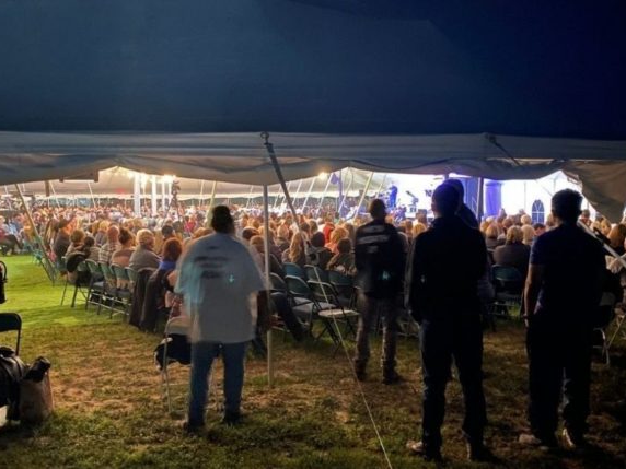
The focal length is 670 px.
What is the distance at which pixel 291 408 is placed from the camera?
5787mm

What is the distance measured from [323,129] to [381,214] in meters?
2.63

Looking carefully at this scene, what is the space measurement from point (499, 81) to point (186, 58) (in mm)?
1969

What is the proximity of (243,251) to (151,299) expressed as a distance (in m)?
3.97

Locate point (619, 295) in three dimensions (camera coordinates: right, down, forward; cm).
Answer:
(279, 56, 621)

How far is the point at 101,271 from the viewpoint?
10433mm

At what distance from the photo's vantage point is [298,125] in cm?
386

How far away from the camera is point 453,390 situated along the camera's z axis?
20.6ft

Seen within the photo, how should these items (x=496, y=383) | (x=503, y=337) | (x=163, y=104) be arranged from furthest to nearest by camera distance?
(x=503, y=337) → (x=496, y=383) → (x=163, y=104)

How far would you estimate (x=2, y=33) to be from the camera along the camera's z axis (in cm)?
409

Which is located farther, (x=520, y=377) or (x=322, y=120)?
(x=520, y=377)

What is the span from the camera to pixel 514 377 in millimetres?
6734

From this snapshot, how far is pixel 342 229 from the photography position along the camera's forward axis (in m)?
11.2

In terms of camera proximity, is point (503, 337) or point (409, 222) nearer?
point (503, 337)

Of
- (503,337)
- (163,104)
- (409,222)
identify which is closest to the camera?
(163,104)

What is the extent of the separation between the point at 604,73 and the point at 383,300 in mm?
2753

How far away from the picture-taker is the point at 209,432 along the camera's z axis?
5122 millimetres

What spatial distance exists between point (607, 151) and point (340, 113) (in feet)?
6.42

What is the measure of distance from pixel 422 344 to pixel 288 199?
4.26 feet

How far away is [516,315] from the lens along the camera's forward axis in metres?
10.3

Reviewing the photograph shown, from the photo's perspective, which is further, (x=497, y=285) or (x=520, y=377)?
(x=497, y=285)

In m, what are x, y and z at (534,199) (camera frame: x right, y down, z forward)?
(7.62, -1.21, 23.40)

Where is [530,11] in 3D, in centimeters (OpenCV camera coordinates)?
(154, -159, 483)
